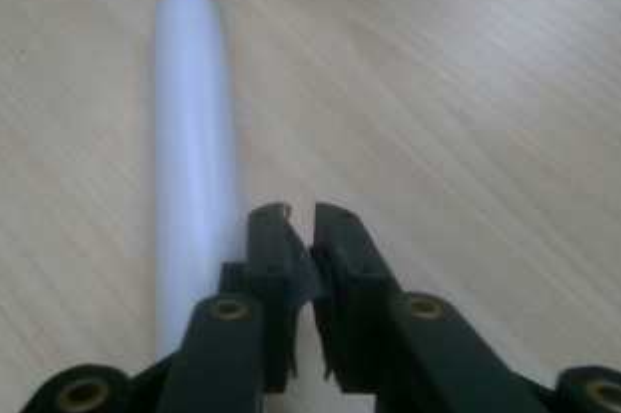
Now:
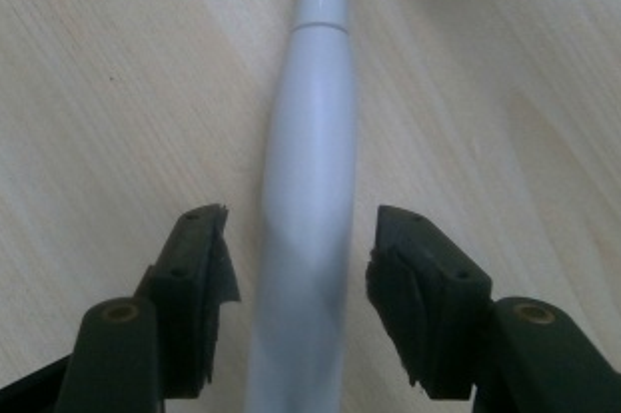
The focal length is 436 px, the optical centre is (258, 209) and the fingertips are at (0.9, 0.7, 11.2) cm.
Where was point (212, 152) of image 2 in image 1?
[112, 89]
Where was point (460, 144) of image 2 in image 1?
[323, 64]
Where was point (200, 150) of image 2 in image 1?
[101, 89]
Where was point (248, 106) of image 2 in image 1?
[140, 54]
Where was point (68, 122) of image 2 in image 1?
out of view
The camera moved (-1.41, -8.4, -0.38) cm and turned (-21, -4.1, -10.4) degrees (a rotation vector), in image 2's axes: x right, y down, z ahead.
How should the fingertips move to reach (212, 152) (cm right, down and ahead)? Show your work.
In image 1: (112, 89)
Lens distortion: small
Corrected for the turn = (112, 89) rotated by (21, 4.1, 10.4) degrees = (164, -135)
Shift in y = -135 - 152 = -287 px
Pixels from centre = -135 - 209 = -344 px
Depth = (focal length * move down - pixels from centre * move ahead) / shift = (436 * (-8.4) - (-344) * (-0.38)) / (-287) = (-3662.4 - 130.72) / (-287) = -3793.12 / (-287) = 13.2 cm
Right of the camera = (x - centre x) * depth / focal length = (212 - 258) * 13.2 / 436 = -1.4 cm
Down from the camera = (y - centre y) * depth / focal length = (152 - 209) * 13.2 / 436 = -1.7 cm
From the fingertips = (right, down, depth) - fingertips = (-1.4, -1.7, 13.2) - (0.9, 0.7, 11.2) = (-2.3, -2.4, 2.0) cm
Between the fingers? no
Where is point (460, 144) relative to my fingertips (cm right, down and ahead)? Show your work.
In image 1: (323, 64)
Lens distortion: small
Corrected for the turn = (323, 64) rotated by (21, 4.1, 10.4) degrees = (422, -130)
Shift in y = -130 - 144 = -274 px
Pixels from centre = -130 - 209 = -339 px
Depth = (focal length * move down - pixels from centre * move ahead) / shift = (436 * (-8.4) - (-339) * (-0.38)) / (-274) = (-3662.4 - 128.82) / (-274) = -3791.22 / (-274) = 13.8 cm
Right of the camera = (x - centre x) * depth / focal length = (460 - 258) * 13.8 / 436 = 6.4 cm
Down from the camera = (y - centre y) * depth / focal length = (144 - 209) * 13.8 / 436 = -2.1 cm
From the fingertips = (right, down, depth) - fingertips = (6.4, -2.1, 13.8) - (0.9, 0.7, 11.2) = (5.5, -2.8, 2.6) cm
Between the fingers? no
